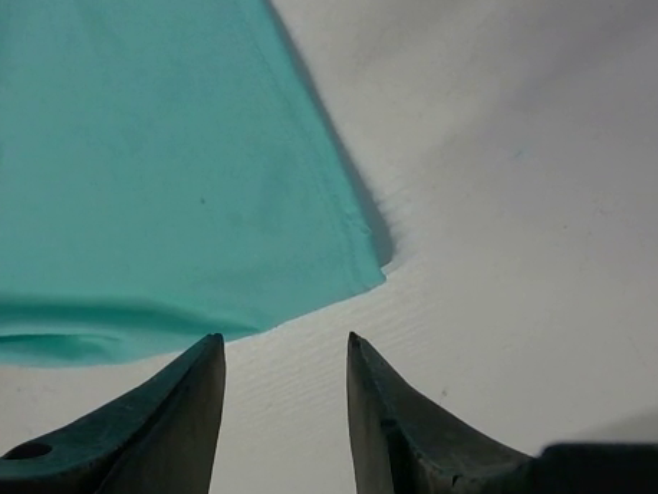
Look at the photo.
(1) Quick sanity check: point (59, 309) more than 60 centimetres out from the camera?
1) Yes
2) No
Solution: 2)
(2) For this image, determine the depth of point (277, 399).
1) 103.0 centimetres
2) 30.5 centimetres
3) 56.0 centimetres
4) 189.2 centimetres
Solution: 2)
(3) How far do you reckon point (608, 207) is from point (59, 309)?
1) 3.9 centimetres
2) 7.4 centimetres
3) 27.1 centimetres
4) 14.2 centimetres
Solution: 3)
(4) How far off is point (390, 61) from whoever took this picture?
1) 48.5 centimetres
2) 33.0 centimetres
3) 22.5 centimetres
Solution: 3)
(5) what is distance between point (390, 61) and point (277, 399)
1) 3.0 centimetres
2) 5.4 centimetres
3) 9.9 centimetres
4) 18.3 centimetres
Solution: 4)
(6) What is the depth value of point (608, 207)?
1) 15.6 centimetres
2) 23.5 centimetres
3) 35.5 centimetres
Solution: 2)
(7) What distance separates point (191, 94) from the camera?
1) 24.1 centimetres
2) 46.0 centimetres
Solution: 1)
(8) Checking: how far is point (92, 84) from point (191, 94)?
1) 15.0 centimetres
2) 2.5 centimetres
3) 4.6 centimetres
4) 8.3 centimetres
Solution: 3)
